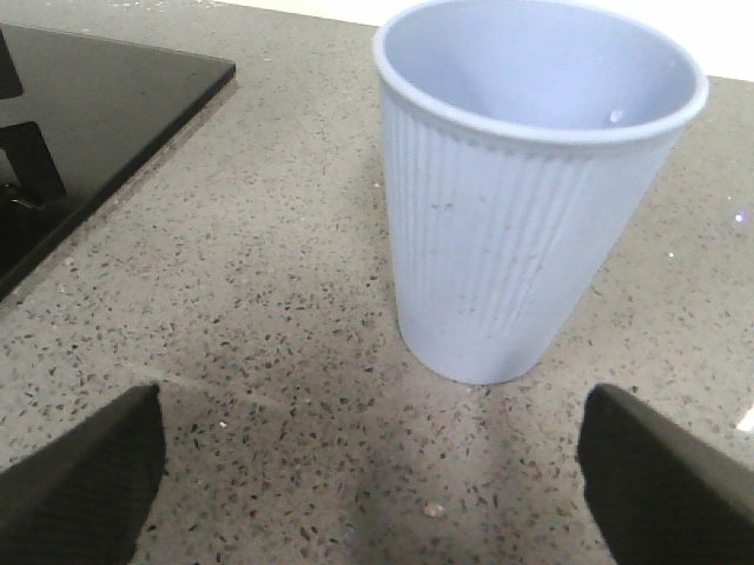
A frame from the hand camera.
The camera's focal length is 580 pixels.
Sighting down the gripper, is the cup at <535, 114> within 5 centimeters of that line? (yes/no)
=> no
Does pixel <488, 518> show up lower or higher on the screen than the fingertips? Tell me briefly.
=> Pixel <488, 518> is lower in the camera image.
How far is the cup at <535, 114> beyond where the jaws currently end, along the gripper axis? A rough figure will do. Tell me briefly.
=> 9 centimeters.
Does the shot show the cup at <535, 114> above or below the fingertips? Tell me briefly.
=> In the shot, the cup at <535, 114> is above the fingertips.
